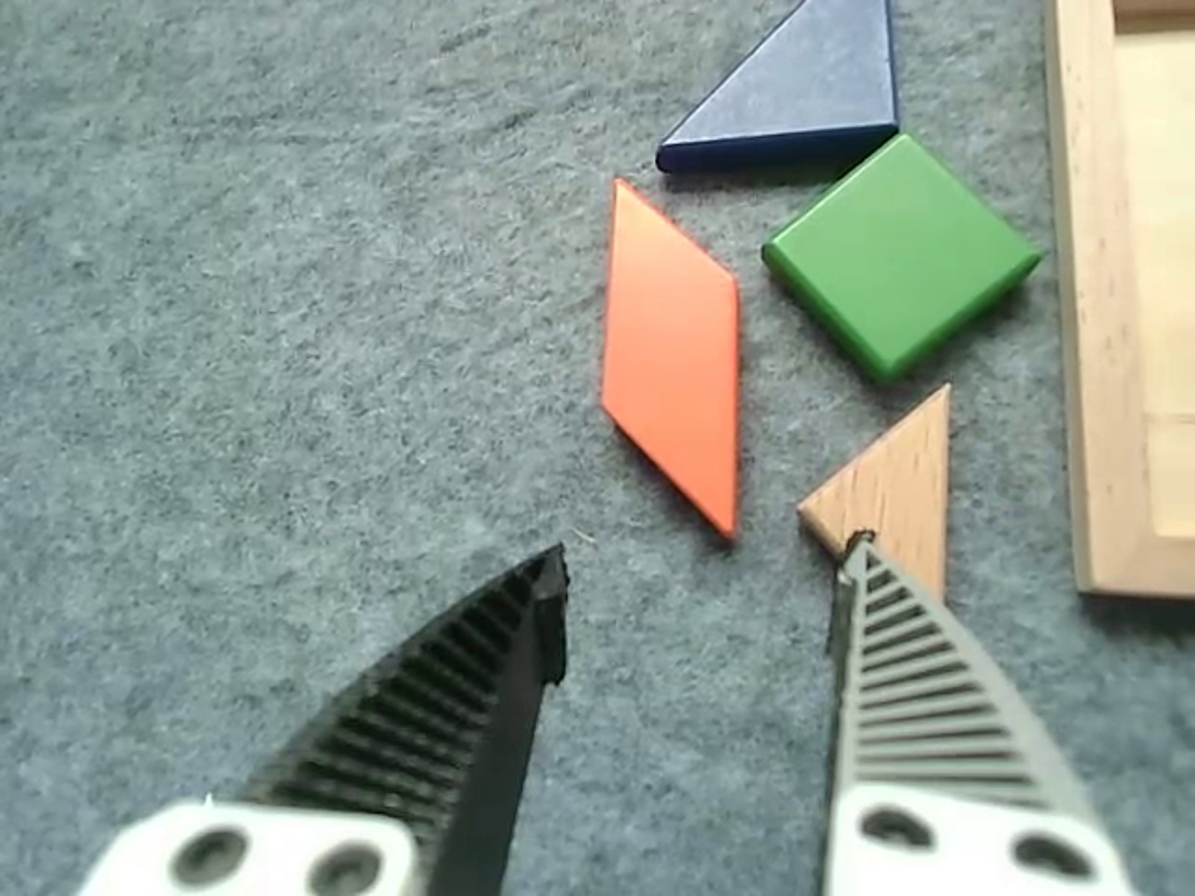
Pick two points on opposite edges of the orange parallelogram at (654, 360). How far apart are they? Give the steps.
Actual size ≈ 2.6 cm
Edge pixels: (604, 360), (740, 360)
Size in pixels = 740 - 604 = 136 px
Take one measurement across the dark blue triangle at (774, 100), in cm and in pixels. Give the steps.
Actual size ≈ 2.6 cm
Edge pixels: (768, 35), (780, 164)
Size in pixels = √((780 - 768)² + (164 - 35)²) = 130 px
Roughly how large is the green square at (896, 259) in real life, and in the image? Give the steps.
Actual size ≈ 3.5 cm
Edge pixels: (821, 322), (973, 195)
Size in pixels = √((973 - 821)² + (322 - 195)²) = 198 px
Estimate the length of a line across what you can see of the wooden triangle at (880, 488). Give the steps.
Actual size ≈ 2.2 cm
Edge pixels: (817, 487), (948, 491)
Size in pixels = √((948 - 817)² + (491 - 487)²) = 131 px
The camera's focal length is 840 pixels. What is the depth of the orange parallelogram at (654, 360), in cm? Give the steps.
Depth = focal length · actual size / size in pixels = 840 · 2.6 / 136 = 16.1 cm
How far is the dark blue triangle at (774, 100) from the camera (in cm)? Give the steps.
Depth = focal length · actual size / size in pixels = 840 · 2.6 / 130 = 16.8 cm
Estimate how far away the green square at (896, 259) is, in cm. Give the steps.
Depth = focal length · actual size / size in pixels = 840 · 3.5 / 198 = 14.8 cm
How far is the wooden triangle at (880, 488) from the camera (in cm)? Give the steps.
Depth = focal length · actual size / size in pixels = 840 · 2.2 / 131 = 14.1 cm
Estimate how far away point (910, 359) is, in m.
0.151
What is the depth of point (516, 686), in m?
0.108
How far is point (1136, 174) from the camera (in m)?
0.156
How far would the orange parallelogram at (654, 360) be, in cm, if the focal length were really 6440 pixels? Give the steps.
Depth = focal length · actual size / size in pixels = 6440 · 2.6 / 136 = 123.1 cm
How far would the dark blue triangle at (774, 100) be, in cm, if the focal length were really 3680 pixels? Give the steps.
Depth = focal length · actual size / size in pixels = 3680 · 2.6 / 130 = 73.6 cm
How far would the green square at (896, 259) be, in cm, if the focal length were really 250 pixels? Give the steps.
Depth = focal length · actual size / size in pixels = 250 · 3.5 / 198 = 4.4 cm
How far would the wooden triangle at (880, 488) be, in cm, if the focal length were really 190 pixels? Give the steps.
Depth = focal length · actual size / size in pixels = 190 · 2.2 / 131 = 3.2 cm
